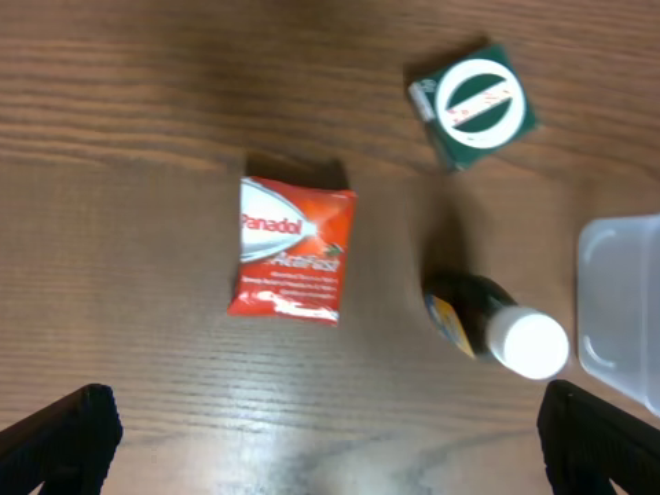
Of the two objects the white cap @ (527, 338) and the small green box @ (469, 98), the farther one from the fingertips is the small green box.
The small green box @ (469, 98) is the target; the vertical direction the red packet needs to travel in the image is up.
To reach the red packet, the small green box @ (469, 98) would have to move horizontally in the image, toward the left.
